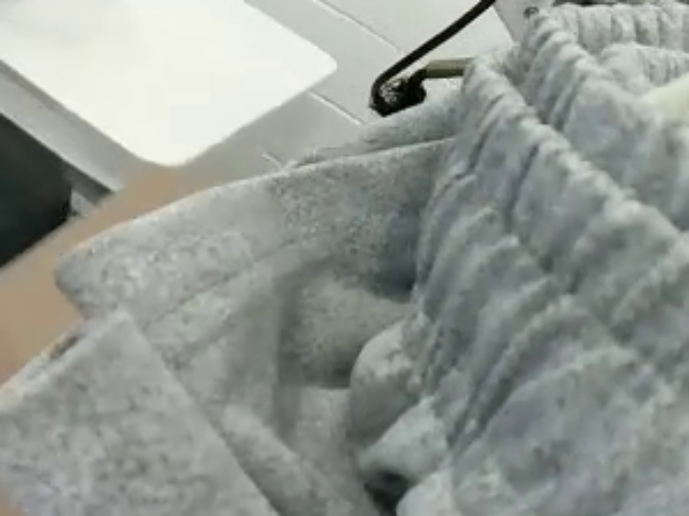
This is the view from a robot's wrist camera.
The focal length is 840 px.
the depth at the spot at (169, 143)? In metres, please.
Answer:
0.904 metres.
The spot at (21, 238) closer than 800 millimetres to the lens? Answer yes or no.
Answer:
No.
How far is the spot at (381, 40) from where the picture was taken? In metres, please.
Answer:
1.645 metres.
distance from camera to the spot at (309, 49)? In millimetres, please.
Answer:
1293 millimetres.
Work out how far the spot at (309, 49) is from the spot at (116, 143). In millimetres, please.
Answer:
513 millimetres.
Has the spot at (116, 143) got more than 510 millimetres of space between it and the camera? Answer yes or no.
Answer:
Yes.
